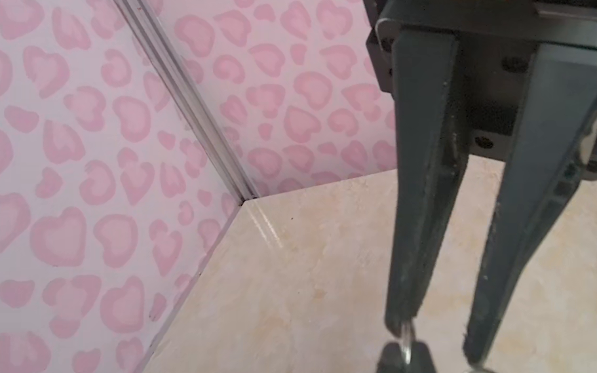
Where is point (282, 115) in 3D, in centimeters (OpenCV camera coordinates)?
(-2.4, -12.8, 85.6)

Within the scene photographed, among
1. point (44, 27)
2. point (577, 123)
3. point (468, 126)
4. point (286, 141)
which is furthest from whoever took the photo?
point (286, 141)

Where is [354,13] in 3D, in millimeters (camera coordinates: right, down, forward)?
(92, -267, 698)

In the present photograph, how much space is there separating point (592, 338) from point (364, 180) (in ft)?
1.475

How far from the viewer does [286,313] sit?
2.112 feet

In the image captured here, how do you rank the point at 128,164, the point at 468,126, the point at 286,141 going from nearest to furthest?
the point at 468,126 < the point at 128,164 < the point at 286,141

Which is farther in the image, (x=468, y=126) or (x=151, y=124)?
(x=151, y=124)

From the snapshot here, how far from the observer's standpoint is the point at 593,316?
0.413 m

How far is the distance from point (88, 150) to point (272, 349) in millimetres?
375

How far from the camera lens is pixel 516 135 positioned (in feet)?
0.353

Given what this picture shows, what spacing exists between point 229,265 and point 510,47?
71.5 centimetres

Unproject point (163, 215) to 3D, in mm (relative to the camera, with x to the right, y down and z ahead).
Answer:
(-210, 37, 814)

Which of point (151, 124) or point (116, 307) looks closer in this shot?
point (116, 307)

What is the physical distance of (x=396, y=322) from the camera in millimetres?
118

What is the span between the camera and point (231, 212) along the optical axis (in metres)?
0.947

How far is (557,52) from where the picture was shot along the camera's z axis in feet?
0.339

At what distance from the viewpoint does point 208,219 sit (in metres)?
0.897

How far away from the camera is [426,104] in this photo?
121 millimetres

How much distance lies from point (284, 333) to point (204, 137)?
416 millimetres

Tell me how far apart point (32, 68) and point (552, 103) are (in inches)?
27.89

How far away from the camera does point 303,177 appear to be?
3.034ft

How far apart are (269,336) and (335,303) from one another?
0.092m
